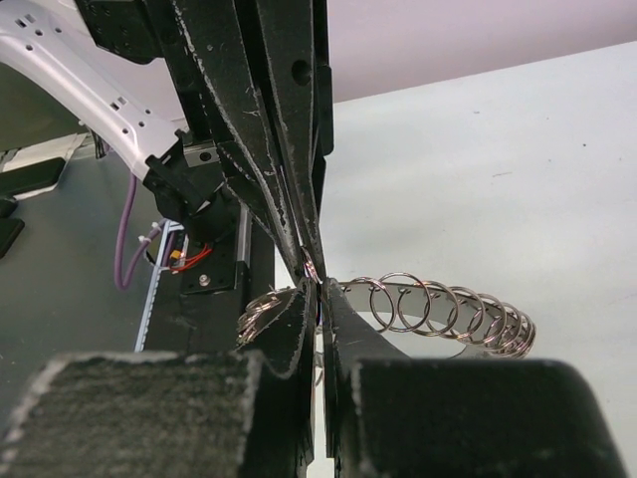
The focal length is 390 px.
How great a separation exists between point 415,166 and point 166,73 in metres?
0.474

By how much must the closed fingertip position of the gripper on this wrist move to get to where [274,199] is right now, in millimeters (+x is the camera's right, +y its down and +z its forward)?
(-18, -33, 4)

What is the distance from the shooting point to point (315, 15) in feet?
0.544

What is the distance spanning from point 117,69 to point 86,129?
0.674 feet

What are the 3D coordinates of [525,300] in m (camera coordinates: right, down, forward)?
(0.212, 0.062, 0.406)

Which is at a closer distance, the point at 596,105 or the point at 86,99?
the point at 86,99

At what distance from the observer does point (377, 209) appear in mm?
521

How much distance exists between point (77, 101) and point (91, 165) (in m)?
0.380

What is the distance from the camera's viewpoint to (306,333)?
91mm

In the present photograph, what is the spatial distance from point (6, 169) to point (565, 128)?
39.41 inches

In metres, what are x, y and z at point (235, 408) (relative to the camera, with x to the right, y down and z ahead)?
(-0.007, 0.014, 0.032)

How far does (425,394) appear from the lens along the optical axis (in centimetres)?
3.2

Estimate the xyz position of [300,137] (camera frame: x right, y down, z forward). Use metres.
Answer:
(-0.009, -0.041, 0.153)

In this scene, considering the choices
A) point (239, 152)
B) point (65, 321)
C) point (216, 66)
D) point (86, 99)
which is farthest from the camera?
point (65, 321)

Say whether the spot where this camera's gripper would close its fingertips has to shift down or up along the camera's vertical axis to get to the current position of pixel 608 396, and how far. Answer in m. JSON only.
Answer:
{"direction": "down", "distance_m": 0.120}

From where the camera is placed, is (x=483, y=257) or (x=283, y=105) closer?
(x=283, y=105)

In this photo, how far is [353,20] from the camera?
2.048ft

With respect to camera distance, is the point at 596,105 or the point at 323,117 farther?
the point at 596,105

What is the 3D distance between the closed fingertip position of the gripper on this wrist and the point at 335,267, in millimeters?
328

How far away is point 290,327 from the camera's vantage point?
3.71 inches

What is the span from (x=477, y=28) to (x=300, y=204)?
657 millimetres

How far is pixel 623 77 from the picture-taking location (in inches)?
22.95

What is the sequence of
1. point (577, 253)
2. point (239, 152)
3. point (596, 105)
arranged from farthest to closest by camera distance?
point (596, 105)
point (577, 253)
point (239, 152)

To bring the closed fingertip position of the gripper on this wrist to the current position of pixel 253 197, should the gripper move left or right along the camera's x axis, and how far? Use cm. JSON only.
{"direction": "left", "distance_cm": 3.2}

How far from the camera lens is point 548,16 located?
2.093ft

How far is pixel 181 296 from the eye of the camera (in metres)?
0.487

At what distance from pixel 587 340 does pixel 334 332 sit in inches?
15.07
